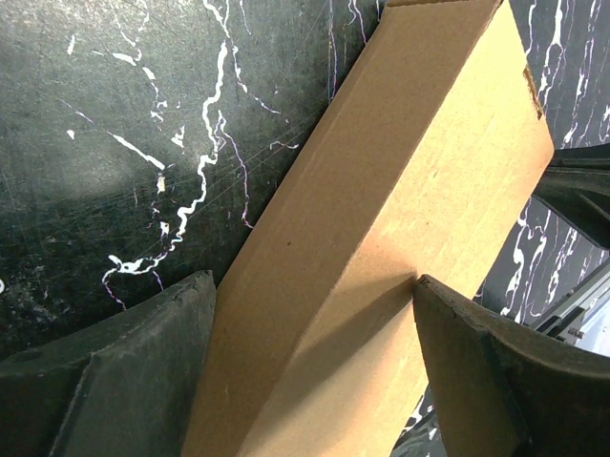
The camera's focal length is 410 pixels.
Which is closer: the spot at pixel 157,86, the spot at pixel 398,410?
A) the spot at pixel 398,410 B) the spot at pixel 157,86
B
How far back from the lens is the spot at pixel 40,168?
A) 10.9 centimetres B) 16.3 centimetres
A
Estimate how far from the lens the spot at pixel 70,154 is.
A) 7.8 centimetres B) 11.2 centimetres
B
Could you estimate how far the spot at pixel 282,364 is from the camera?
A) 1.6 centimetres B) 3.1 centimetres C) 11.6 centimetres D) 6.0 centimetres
C
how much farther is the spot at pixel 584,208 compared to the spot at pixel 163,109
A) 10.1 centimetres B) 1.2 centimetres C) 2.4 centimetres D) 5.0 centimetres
A
